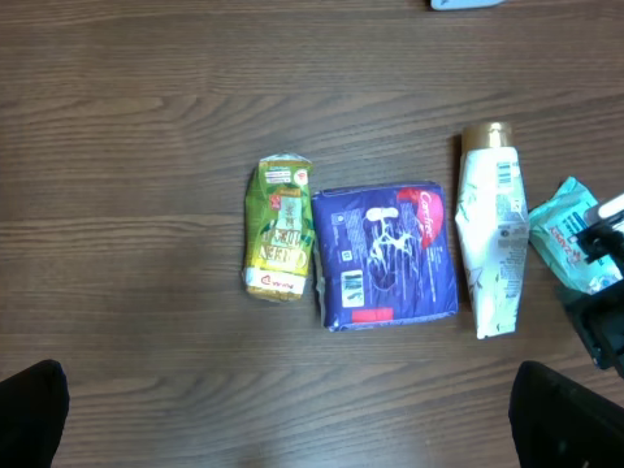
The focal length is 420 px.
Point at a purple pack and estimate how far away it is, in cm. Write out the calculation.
Position in the image: (385, 265)
Endpoints: (377, 188), (390, 325)
Span in pixels = √((390 − 377)² + (325 − 188)²) = 138 px
True span ≈ 12.4 cm
Depth = focal length × true span ÷ span in pixels = 420 × 12.4 ÷ 138 = 37.7 cm
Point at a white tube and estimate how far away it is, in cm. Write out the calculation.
Position in the image: (492, 212)
Endpoints: (476, 125), (510, 331)
Span in pixels = √((510 − 476)² + (331 − 125)²) = 209 px
True span ≈ 21.1 cm
Depth = focal length × true span ÷ span in pixels = 420 × 21.1 ÷ 209 = 42.4 cm
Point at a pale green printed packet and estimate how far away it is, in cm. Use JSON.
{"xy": [558, 221], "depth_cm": 42.4}
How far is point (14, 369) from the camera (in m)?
0.413
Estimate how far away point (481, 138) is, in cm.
40.8
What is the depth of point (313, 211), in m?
0.389
